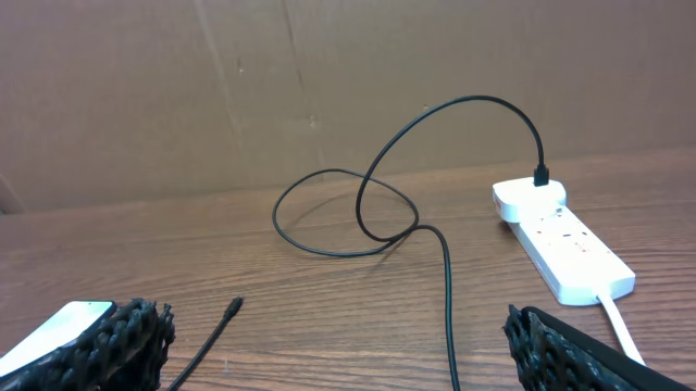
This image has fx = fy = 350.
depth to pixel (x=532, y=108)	545 millimeters.
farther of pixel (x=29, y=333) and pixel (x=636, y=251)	Pixel (x=29, y=333).
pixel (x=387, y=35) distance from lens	532 millimeters.
